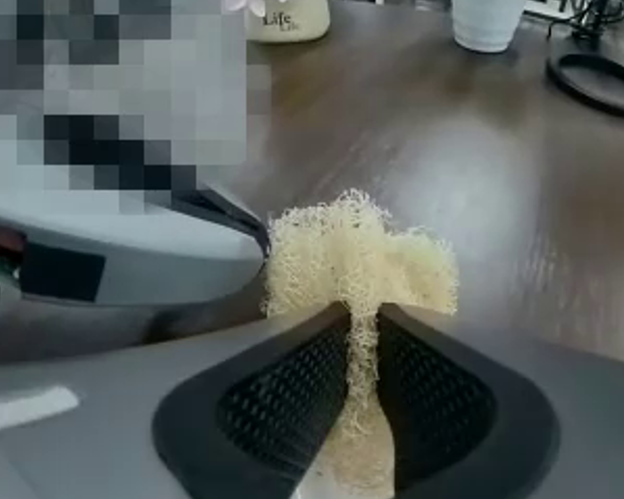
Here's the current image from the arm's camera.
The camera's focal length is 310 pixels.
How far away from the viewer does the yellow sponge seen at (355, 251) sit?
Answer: Maybe 11.5 cm.
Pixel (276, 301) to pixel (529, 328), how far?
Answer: Approximately 12.1 cm.
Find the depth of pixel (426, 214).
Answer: That's 18.6 cm.
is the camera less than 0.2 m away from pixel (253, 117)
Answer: No.
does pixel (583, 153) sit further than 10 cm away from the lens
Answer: Yes.
